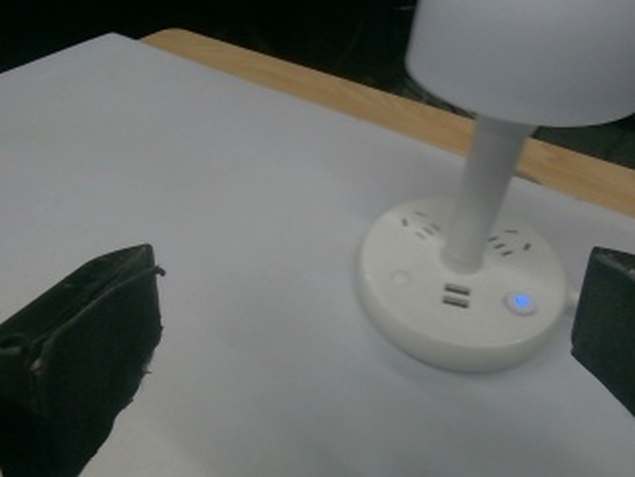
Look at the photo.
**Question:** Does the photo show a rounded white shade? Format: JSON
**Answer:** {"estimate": true}

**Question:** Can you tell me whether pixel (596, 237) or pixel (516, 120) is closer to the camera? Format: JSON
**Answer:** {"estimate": "pixel (516, 120)"}

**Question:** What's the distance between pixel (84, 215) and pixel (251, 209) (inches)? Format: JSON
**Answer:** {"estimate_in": 5.0}

